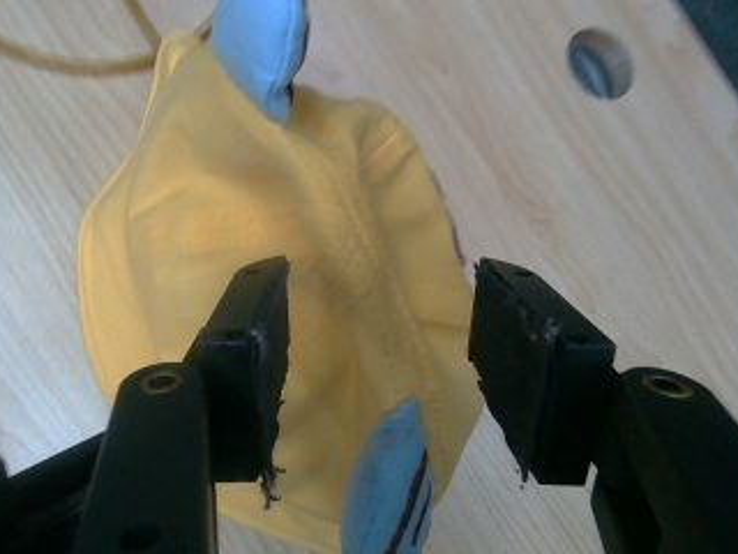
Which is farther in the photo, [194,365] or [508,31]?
[508,31]

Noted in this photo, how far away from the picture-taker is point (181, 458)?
0.179ft

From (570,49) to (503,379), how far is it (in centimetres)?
30.9

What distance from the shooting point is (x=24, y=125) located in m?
0.221

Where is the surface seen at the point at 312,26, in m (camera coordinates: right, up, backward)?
(-0.032, 0.139, -0.276)

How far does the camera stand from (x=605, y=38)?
1.118ft

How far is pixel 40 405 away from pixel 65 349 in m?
0.025

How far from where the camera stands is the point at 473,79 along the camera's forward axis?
0.302m

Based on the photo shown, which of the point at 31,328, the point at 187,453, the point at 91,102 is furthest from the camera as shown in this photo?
the point at 91,102

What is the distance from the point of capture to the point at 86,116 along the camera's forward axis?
0.756ft

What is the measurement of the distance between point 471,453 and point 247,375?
217mm

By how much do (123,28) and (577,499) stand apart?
0.341 m

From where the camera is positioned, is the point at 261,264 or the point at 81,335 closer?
the point at 261,264

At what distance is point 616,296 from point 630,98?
0.436 feet

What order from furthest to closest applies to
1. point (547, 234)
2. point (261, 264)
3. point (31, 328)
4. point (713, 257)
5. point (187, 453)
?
point (713, 257) → point (547, 234) → point (31, 328) → point (261, 264) → point (187, 453)

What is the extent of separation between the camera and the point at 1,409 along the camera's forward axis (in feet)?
0.660

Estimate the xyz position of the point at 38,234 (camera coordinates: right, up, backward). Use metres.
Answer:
(-0.151, 0.019, -0.216)

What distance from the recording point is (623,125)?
1.087 ft

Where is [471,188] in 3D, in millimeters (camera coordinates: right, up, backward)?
(58, 51, -290)

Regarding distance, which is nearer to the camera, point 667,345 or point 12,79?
point 12,79

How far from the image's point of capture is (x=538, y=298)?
8.5 cm

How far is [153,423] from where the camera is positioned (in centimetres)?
5.9

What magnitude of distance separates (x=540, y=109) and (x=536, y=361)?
0.900 feet
